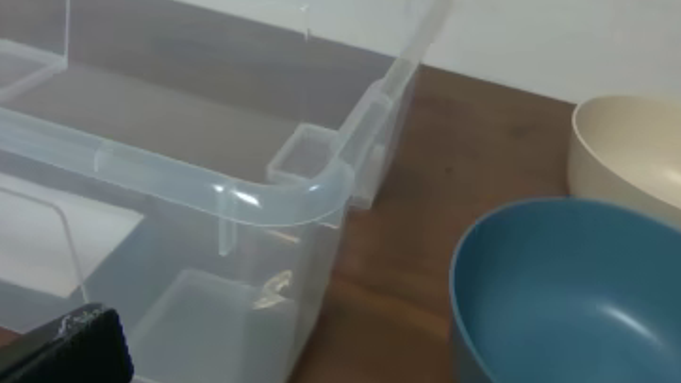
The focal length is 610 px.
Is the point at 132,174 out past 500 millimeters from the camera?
no
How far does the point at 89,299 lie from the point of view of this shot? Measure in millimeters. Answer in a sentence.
The point at 89,299 lies at roughly 256 millimeters from the camera.
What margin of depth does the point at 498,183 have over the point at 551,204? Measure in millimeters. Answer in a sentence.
The depth gap between the point at 551,204 and the farther point at 498,183 is 124 millimeters.
